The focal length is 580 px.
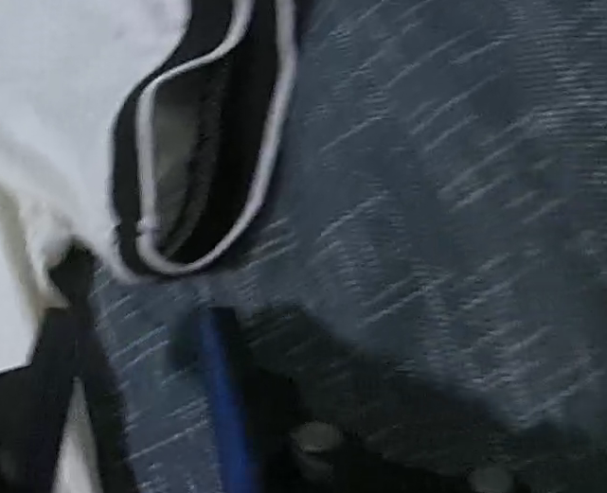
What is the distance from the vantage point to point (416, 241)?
0.121 metres

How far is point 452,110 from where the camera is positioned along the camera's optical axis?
121mm

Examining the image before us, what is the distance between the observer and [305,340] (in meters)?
0.129

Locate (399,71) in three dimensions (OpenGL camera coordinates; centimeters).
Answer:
(2.3, 3.9, -12.9)

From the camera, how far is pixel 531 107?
11.1 centimetres

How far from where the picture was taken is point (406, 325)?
4.68 inches

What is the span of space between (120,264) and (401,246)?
0.217 feet

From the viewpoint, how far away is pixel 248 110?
0.469 ft

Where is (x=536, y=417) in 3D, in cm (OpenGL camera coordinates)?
(4.6, -3.2, -10.1)

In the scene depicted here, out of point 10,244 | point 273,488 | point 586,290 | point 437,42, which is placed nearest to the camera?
point 273,488

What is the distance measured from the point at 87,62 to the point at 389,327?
4.49 inches

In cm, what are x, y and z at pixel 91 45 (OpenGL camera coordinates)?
(-6.2, 6.0, -15.8)

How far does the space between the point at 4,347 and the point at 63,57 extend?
92 millimetres

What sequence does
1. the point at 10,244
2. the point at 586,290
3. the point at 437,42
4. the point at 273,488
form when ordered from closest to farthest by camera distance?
1. the point at 273,488
2. the point at 586,290
3. the point at 437,42
4. the point at 10,244

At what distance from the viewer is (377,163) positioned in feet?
0.421

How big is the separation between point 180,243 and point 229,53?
0.164 ft

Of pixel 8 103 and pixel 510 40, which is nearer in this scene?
pixel 510 40

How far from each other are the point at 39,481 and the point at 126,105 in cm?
9.4

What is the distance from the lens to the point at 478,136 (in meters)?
0.117

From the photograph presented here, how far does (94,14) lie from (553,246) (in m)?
0.144

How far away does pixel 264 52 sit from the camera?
5.60 inches

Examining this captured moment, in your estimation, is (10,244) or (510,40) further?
(10,244)

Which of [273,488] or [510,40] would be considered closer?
[273,488]
